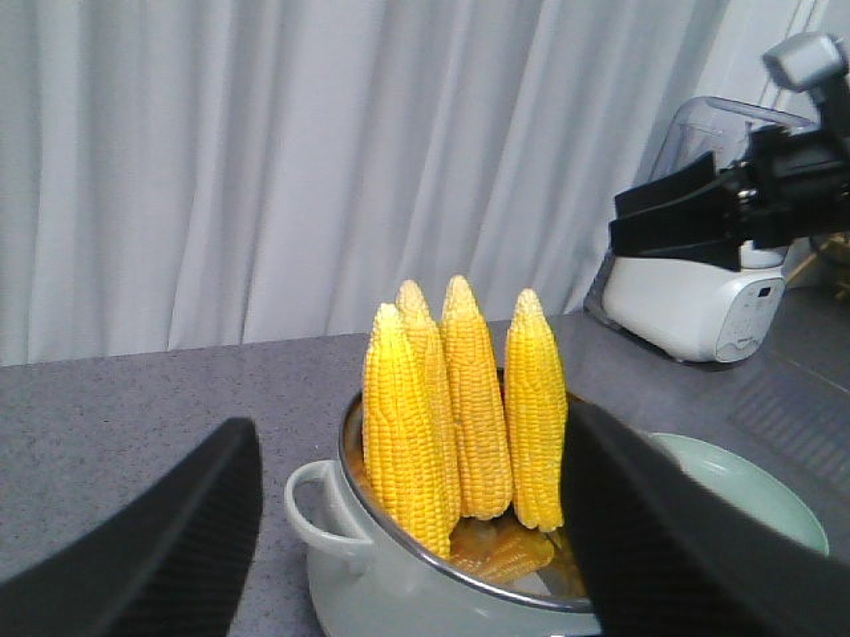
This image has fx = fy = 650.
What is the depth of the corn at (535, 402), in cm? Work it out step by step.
Physical size ≈ 17.4 cm
Opposite edges: (535, 295), (535, 527)
Apparent size = 527 - 295 = 232 px
Depth = focal length * physical size / apparent size = 650 * 17.4 / 232 = 48.7 cm
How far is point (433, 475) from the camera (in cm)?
41.6
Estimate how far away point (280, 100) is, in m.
0.671
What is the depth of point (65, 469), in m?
0.537
